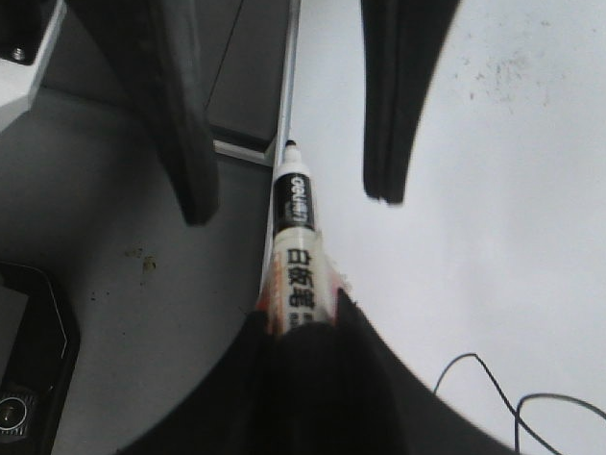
Query: Can you tell if the spot at pixel column 586, row 373 is closer to the camera than the white-and-black marker near column 294, row 258? Reply YES or NO.
Result: NO
Query: Estimate the real-world distance between the white-and-black marker near column 294, row 258 and the spot at pixel column 91, row 18.
Result: 7.6 cm
Query: Is the gap between the camera and the spot at pixel column 308, row 337 smaller than 19 cm? Reply YES or NO.
Result: YES
Query: What is the direct line distance between the spot at pixel column 309, row 380 and the spot at pixel column 586, row 373?
Result: 28.3 cm
Query: Can you tell how much farther the camera is from the spot at pixel column 153, row 265 than from the spot at pixel column 309, row 380?
Result: 106.4 cm
